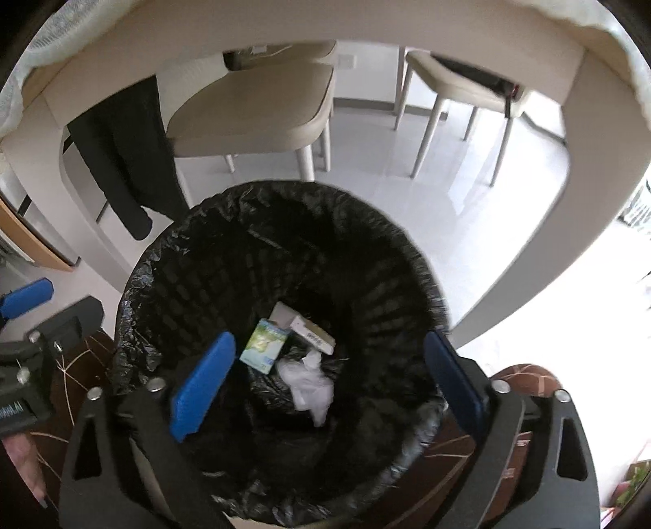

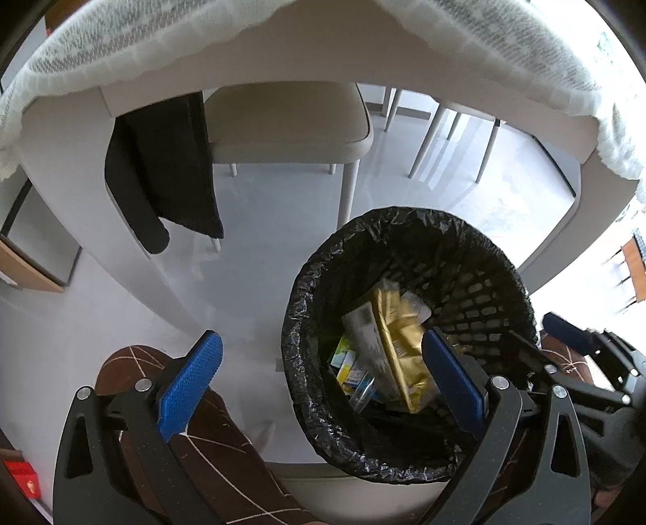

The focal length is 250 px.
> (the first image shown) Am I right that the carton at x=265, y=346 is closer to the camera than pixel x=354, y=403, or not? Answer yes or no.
No.
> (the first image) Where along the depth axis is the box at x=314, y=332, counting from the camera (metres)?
0.325
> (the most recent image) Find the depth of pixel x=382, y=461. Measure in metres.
0.154
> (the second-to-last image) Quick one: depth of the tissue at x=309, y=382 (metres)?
0.324
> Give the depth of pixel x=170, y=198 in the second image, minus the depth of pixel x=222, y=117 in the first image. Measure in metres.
0.063
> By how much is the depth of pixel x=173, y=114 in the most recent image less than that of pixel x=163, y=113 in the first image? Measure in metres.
0.125
